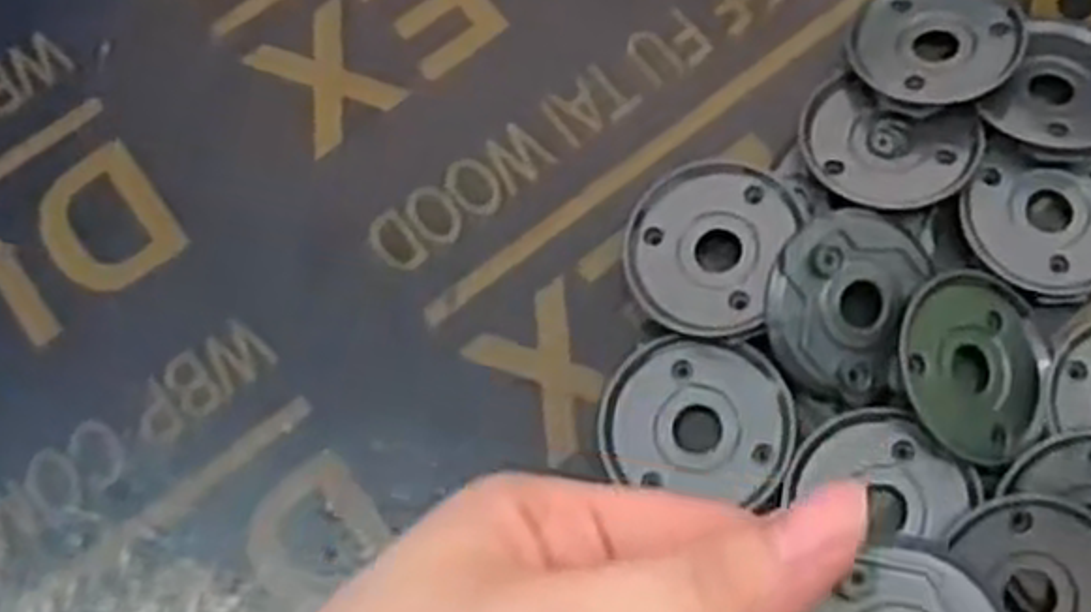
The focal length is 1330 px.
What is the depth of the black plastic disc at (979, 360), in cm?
29.6
